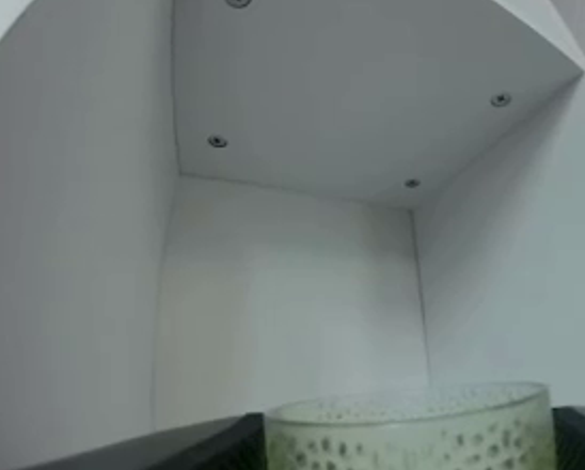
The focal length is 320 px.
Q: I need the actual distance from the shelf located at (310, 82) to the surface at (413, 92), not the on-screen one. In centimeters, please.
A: 6.9 cm
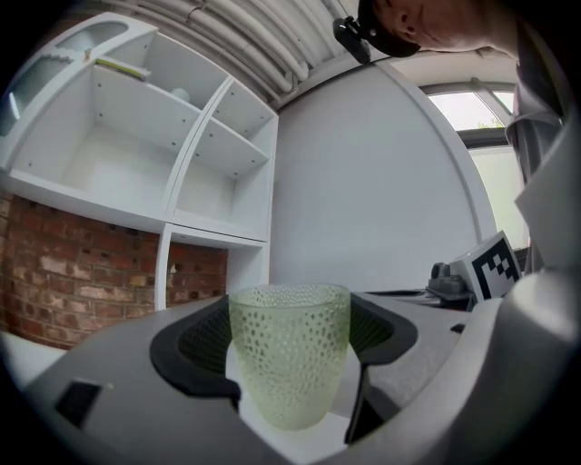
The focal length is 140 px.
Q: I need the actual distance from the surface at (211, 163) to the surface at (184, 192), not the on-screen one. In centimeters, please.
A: 16.0 cm
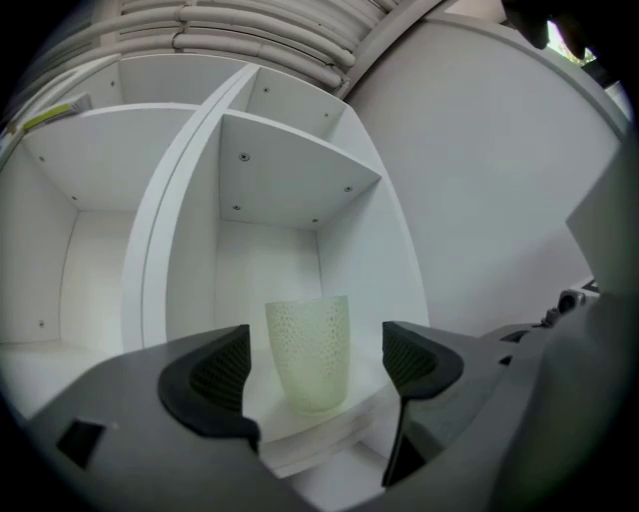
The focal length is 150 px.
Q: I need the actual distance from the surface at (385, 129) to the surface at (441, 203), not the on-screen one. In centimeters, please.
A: 48.7 cm
